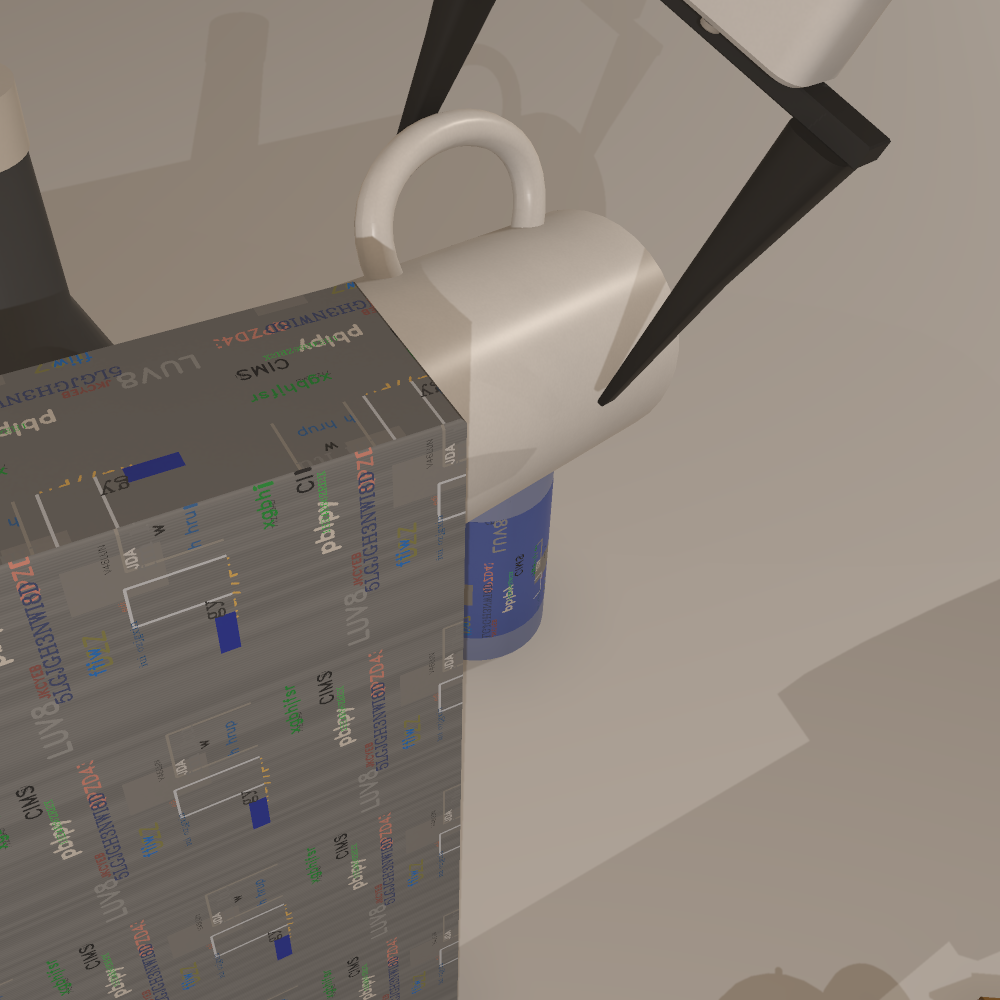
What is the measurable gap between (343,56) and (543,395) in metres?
0.752

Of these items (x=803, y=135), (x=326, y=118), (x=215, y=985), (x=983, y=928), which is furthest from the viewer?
(x=326, y=118)

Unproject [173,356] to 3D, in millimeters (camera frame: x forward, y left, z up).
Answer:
(245, 62, 27)

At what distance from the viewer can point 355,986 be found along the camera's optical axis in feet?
1.158

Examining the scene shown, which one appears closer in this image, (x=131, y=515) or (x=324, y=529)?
(x=131, y=515)

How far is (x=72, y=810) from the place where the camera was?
0.816 feet

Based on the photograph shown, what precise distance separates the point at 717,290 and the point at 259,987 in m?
0.210

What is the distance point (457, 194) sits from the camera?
0.858 meters

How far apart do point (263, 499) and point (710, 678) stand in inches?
14.77

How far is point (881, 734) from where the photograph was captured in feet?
1.785

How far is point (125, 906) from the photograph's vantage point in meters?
0.277

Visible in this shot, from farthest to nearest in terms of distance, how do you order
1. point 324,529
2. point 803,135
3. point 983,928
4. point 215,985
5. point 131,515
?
1. point 983,928
2. point 215,985
3. point 803,135
4. point 324,529
5. point 131,515

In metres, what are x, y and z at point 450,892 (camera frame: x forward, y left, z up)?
(0.345, 0.013, -0.106)

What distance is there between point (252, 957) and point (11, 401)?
6.19 inches

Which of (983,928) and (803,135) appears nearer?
(803,135)

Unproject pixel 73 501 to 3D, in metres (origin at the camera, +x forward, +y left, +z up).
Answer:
(0.215, 0.071, 0.000)

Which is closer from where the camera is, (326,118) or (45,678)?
(45,678)

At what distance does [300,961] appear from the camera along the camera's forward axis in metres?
0.329

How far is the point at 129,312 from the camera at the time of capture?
749 mm

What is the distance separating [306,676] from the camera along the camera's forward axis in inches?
10.15

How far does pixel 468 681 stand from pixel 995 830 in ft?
0.731

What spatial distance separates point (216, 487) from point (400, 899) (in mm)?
159

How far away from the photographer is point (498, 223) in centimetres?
83.3
